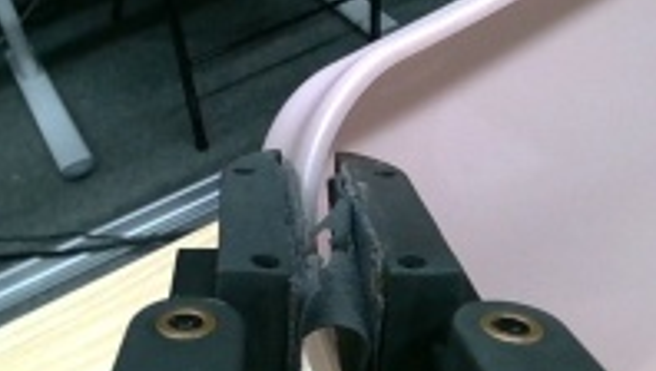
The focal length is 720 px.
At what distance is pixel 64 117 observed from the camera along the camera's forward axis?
148.7cm

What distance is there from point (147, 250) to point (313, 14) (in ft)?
2.46

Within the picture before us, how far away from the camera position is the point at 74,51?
5.635ft

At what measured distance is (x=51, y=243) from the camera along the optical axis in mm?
1282

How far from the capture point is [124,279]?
424 millimetres

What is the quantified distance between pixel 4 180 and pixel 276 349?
148.2 cm

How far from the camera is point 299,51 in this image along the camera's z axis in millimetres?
1659

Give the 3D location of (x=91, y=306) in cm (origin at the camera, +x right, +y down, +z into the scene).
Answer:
(-13.9, 7.1, 41.0)

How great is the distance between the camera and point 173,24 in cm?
125.3

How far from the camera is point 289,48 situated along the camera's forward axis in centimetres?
167.5

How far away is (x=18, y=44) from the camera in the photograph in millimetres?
1543

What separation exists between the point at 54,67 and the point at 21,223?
51.2 centimetres

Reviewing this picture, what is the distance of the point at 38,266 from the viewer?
4.082 ft

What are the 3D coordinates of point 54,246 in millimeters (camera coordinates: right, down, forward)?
(-502, 113, 1276)

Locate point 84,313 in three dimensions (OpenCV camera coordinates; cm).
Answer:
(-14.3, 7.5, 40.8)
